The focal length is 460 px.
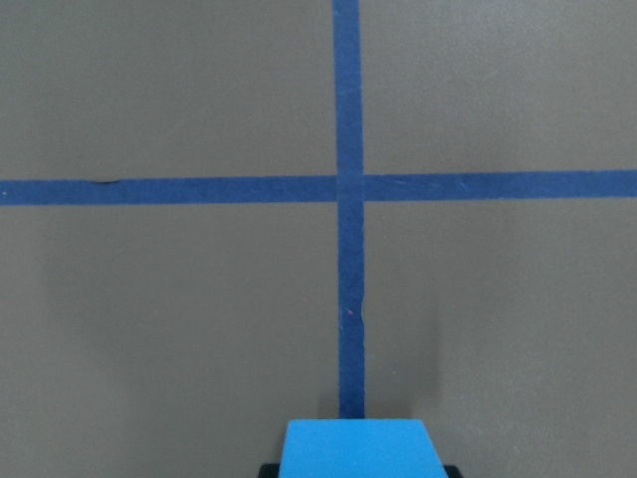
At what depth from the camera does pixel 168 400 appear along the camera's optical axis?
18.1 cm

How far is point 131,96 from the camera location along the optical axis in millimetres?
179

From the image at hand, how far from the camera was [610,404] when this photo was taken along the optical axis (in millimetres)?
171

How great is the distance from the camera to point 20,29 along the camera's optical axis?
181 millimetres

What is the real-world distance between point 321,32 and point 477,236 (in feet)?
0.32

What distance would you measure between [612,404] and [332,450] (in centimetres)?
11.0

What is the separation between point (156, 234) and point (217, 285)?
31mm

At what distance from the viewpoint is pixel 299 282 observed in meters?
0.18

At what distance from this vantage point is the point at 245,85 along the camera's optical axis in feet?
0.58

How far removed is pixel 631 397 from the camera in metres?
0.17

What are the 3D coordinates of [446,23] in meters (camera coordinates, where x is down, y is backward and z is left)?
(-0.079, -0.170, -0.047)

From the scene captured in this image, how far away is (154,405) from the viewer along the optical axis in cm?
18.2

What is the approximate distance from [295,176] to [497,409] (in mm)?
117

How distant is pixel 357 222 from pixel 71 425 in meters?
0.14

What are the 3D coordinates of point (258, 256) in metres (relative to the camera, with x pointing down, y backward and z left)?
(0.007, -0.177, 0.023)

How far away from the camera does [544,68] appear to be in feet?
0.55

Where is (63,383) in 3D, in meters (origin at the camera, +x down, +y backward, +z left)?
(0.059, -0.184, 0.103)

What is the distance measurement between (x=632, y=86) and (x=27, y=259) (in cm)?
24.0
